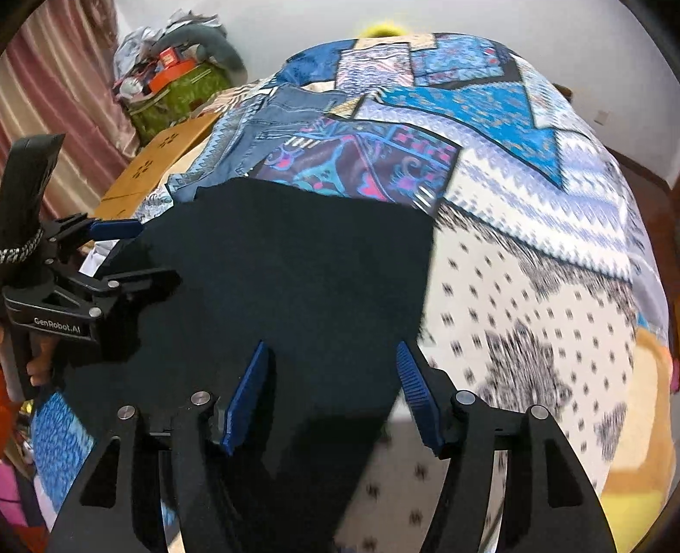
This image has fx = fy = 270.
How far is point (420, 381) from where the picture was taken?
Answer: Its depth is about 84 mm.
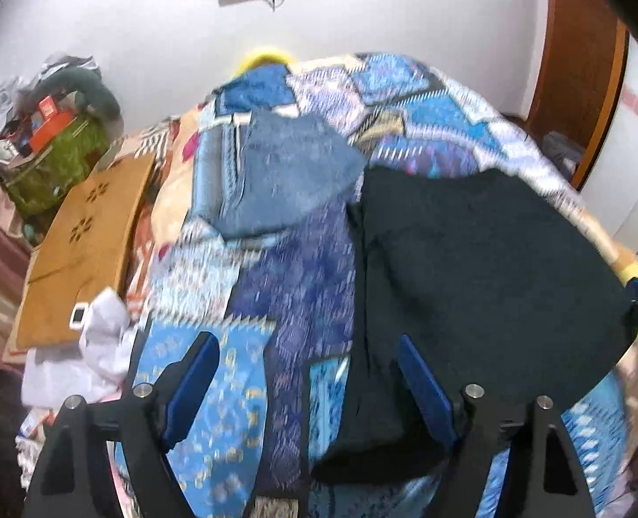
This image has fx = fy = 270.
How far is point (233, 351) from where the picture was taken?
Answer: Its depth is about 240 mm.
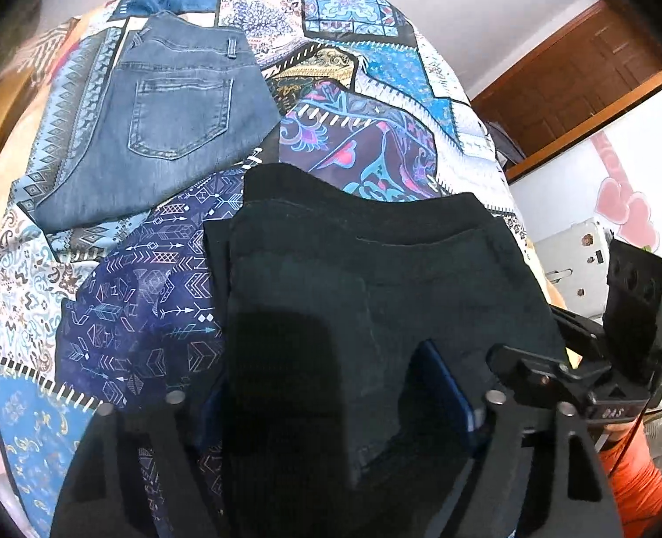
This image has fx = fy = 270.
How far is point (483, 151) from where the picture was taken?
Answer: Its depth is about 402 mm.
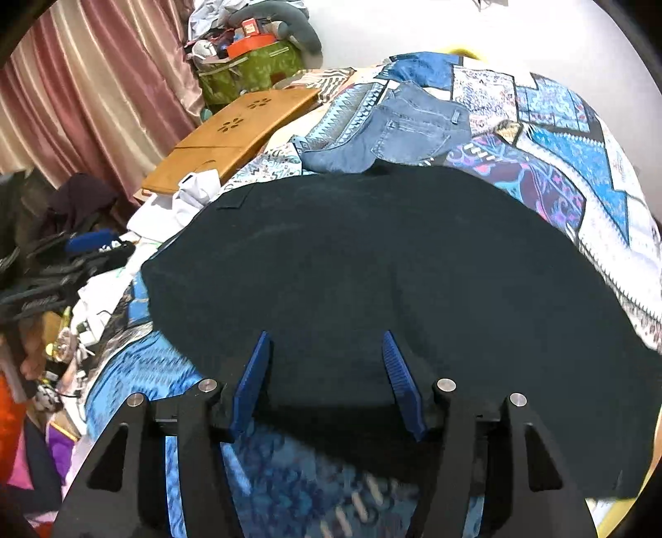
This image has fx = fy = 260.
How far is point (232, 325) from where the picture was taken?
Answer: Its depth is about 144 mm.
